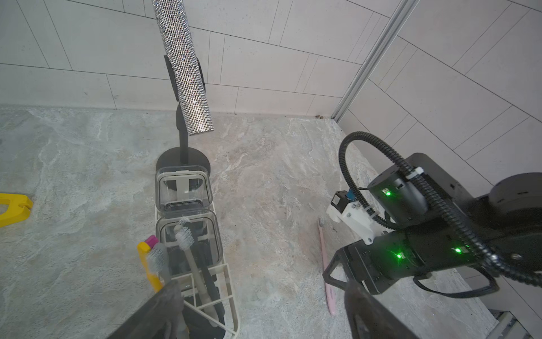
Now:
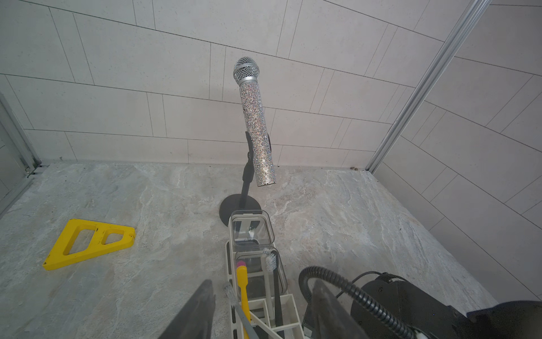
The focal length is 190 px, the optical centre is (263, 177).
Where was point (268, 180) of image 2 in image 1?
[200, 127]
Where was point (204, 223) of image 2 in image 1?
[136, 183]
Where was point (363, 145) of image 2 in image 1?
[329, 90]
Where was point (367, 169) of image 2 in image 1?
[332, 117]
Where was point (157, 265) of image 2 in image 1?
[67, 240]
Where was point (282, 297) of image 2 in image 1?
[214, 268]
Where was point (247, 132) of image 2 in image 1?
[166, 57]
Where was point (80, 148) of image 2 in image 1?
out of view
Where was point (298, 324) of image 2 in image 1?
[232, 296]
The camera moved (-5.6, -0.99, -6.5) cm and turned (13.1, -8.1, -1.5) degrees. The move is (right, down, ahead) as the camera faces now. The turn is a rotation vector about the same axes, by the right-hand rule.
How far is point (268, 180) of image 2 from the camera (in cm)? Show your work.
Same point in image 1: (200, 127)
Lens distortion: small
Without the rotation = (200, 127) rotated by (-13.1, 8.1, 1.5) degrees = (231, 171)
Shift in x = 231 − 268 = -37 px
Pixels from centre = 231 − 263 = -32 px
Depth = (focal length × move right − pixels from centre × move ahead) ÷ shift = (190 × (-5.6) − (-32) × (-6.5)) ÷ (-37) = (-1064 − 208) ÷ (-37) = -1272 ÷ (-37) = 34.4 cm
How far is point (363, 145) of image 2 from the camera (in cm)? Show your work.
Same point in image 1: (329, 90)
Lens distortion: small
Without the rotation = (329, 90) rotated by (-13.1, 8.1, 1.5) degrees = (356, 137)
Shift in y = 137 − 145 = -8 px, too small to triangulate
Depth by eye ≈ 77.7 cm
